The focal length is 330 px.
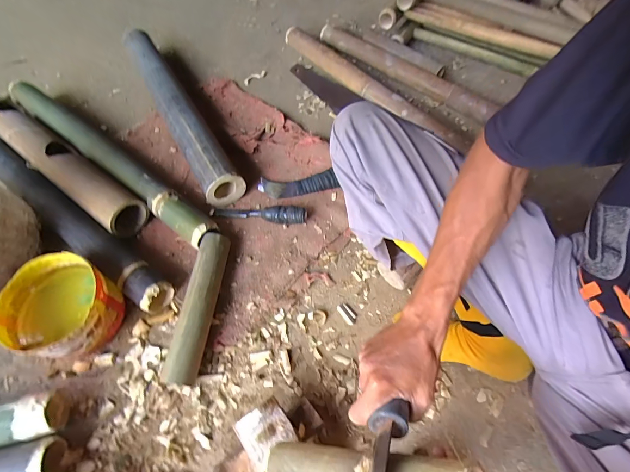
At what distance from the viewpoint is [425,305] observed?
1.162ft

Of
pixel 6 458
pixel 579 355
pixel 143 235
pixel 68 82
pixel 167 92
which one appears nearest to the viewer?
pixel 579 355

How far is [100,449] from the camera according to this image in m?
0.488

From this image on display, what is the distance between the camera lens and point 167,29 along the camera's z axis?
1166 mm

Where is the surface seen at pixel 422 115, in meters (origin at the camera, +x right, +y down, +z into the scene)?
(0.250, -0.280, 0.772)

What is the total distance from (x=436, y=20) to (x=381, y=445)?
0.979 metres

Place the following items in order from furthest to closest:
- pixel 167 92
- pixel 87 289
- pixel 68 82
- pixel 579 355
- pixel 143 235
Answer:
pixel 68 82, pixel 167 92, pixel 143 235, pixel 87 289, pixel 579 355

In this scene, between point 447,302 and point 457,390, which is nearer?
point 447,302

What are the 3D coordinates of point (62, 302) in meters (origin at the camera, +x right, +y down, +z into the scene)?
(-0.462, 0.121, 0.612)

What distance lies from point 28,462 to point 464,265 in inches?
23.63

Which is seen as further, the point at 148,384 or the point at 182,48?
the point at 182,48

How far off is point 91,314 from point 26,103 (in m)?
0.588

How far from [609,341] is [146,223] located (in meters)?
0.717

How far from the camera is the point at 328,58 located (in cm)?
86.9

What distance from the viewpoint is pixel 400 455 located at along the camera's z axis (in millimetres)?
311

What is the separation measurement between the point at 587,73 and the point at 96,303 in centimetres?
62.4

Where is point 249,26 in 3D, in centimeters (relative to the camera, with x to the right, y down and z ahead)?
(-20.4, -65.0, 103.8)

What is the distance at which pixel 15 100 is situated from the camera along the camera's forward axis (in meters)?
0.772

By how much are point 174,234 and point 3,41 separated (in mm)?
822

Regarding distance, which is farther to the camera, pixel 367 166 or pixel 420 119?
pixel 420 119

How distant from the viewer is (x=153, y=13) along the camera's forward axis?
116.8 centimetres

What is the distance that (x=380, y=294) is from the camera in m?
0.619

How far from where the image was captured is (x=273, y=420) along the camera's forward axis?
0.452 meters
